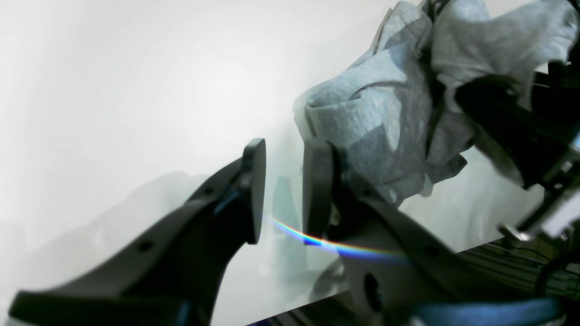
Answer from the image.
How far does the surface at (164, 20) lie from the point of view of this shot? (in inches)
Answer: 7.0 in
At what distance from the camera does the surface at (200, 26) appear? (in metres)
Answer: 0.188 m
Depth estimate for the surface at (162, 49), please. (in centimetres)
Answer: 17.8 cm
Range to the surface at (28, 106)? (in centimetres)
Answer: 14.5 cm
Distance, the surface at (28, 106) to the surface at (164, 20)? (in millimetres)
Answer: 102 mm
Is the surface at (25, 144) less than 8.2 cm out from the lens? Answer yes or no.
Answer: no
